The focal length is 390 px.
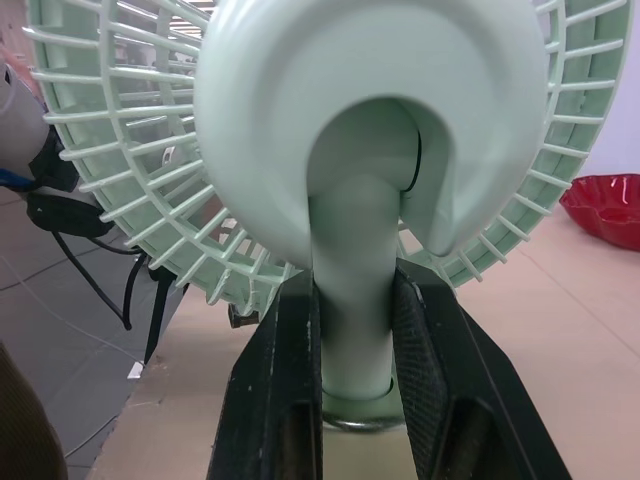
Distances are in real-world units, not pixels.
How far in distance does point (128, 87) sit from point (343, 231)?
64mm

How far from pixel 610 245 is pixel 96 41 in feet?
1.815

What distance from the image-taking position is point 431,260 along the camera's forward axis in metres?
0.109

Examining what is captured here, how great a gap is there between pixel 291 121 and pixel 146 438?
264 millimetres

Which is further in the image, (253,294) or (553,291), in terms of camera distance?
(553,291)

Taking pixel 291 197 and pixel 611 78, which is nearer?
pixel 291 197

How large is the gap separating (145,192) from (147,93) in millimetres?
24

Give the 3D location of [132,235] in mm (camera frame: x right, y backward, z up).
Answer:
(-48, -99, 2)

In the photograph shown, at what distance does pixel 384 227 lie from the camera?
0.075 meters

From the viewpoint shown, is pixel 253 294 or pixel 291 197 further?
pixel 253 294

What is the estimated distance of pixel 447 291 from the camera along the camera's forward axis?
72 millimetres

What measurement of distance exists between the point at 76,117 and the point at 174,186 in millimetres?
26

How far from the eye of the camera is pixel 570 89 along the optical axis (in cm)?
9.6

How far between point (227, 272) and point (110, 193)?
35 millimetres

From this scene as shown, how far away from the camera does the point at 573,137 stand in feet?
0.331

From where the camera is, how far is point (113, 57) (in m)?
0.084

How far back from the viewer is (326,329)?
8.8cm

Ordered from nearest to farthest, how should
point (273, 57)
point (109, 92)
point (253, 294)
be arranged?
point (273, 57) < point (109, 92) < point (253, 294)

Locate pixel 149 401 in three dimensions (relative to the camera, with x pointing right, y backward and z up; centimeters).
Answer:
(-12.3, -27.8, -11.3)

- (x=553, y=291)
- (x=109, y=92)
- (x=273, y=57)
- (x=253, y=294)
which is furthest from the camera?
(x=553, y=291)

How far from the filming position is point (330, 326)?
8.7 cm

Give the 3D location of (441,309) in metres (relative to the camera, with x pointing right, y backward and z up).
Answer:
(0.021, -0.068, -0.012)

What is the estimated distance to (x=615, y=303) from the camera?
1.178 ft
